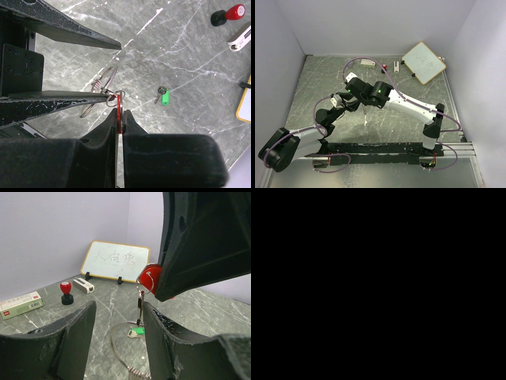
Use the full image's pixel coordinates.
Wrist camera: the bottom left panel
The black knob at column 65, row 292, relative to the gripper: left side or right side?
Should be left.
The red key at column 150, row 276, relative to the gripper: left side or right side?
Should be right.
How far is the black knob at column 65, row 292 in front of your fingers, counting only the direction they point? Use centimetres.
Around 23.1cm to go.
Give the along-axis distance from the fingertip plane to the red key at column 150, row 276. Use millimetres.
The red key at column 150, row 276: 9mm.
